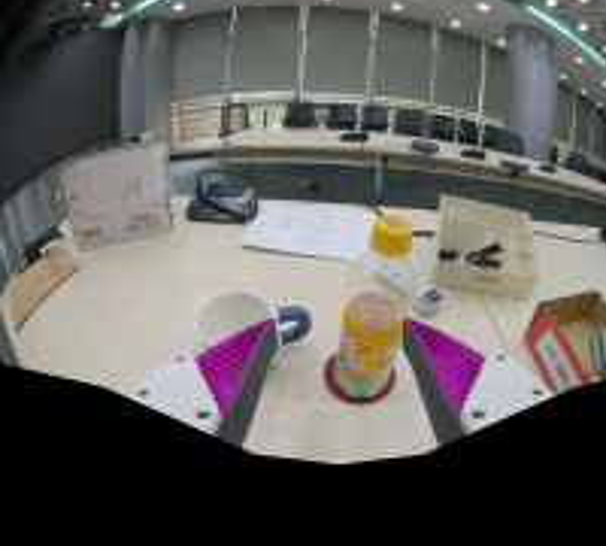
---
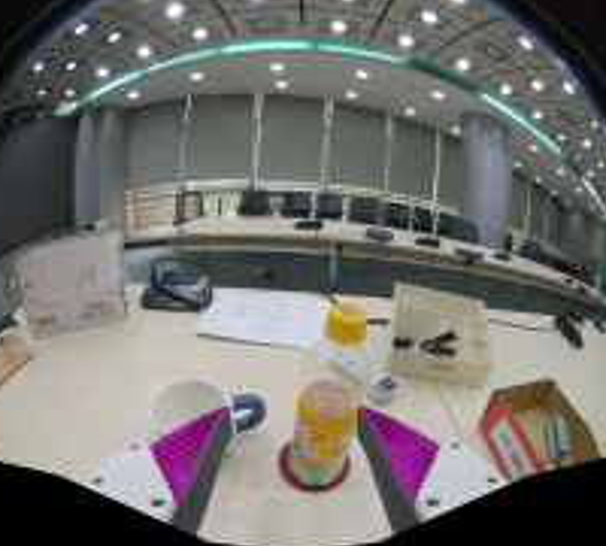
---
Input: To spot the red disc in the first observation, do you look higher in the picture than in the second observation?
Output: yes
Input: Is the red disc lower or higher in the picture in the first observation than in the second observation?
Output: higher
